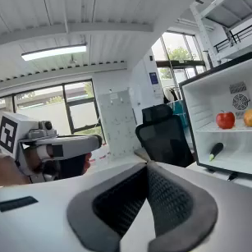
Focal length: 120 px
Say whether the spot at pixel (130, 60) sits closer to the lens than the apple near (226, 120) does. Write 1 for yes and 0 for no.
0
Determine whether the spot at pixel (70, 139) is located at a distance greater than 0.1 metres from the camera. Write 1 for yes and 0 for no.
1
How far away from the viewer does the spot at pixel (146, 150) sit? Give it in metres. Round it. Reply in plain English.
Approximately 1.1 metres.
